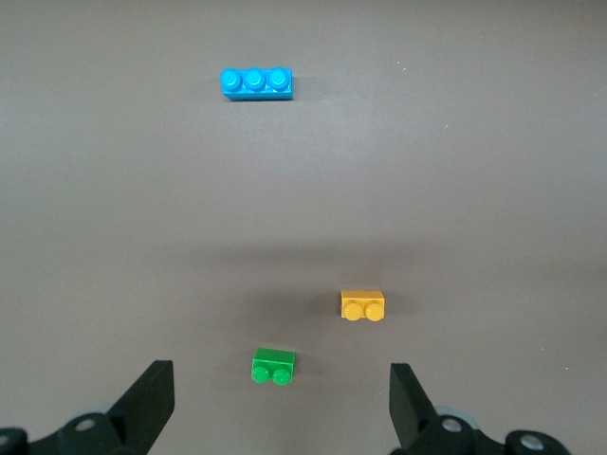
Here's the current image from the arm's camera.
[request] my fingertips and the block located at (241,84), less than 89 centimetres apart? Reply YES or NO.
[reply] YES
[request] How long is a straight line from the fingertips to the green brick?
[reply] roughly 42 centimetres
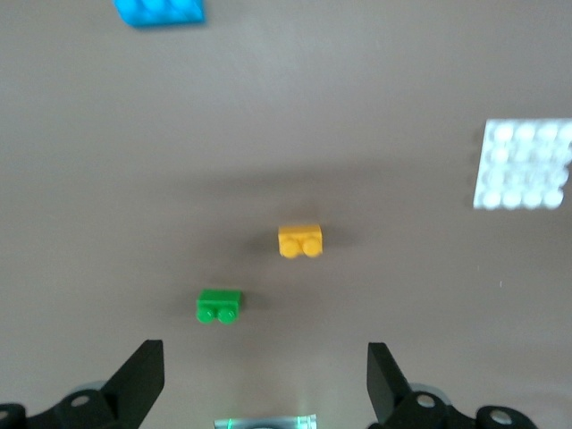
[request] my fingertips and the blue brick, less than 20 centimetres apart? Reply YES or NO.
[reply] NO
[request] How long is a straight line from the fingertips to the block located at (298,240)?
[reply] roughly 34 centimetres
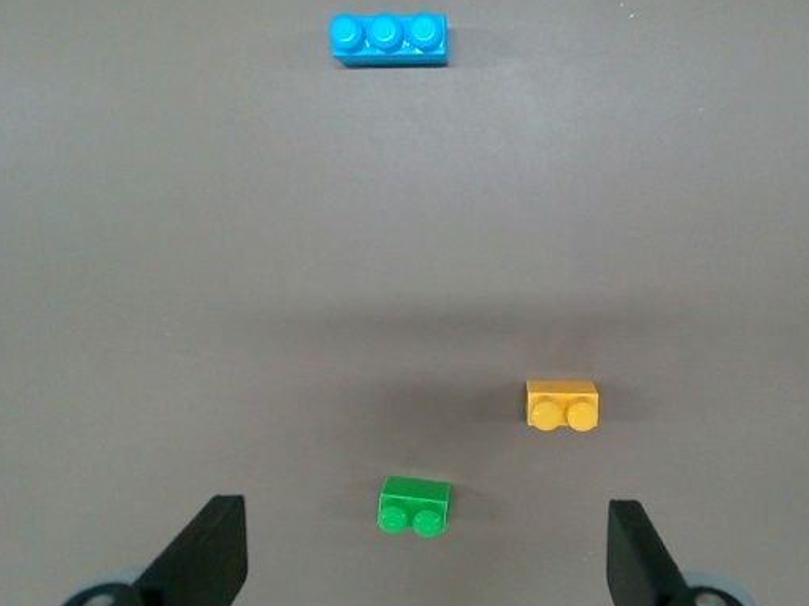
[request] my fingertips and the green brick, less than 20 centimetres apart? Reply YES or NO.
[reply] NO
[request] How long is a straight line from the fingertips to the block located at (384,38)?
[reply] roughly 42 centimetres
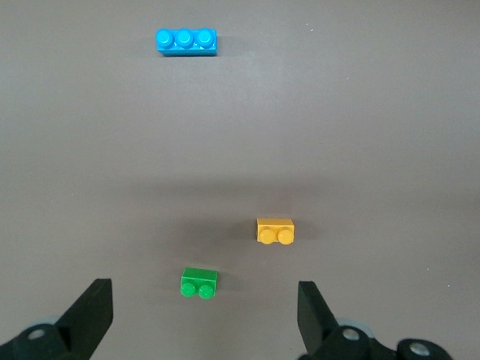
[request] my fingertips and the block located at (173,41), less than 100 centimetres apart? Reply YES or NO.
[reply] YES
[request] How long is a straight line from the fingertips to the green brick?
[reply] roughly 42 centimetres
